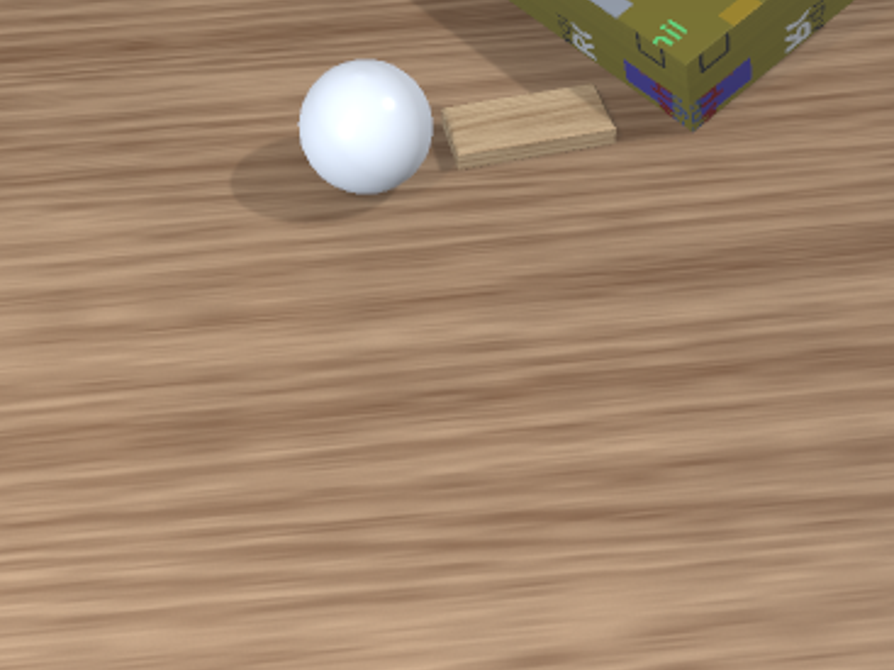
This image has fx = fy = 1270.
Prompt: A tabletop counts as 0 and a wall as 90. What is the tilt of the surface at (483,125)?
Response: Approx. 0°.

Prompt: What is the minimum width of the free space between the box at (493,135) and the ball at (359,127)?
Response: Approx. 1.1 cm.

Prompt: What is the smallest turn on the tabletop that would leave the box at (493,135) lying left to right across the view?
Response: Approx. 13°.

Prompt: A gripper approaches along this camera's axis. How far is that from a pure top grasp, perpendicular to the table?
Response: Approx. 40°.

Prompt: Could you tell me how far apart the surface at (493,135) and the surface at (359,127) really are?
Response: Approx. 5.6 cm.

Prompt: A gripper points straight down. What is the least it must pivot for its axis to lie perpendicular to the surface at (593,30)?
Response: Approx. 75°.

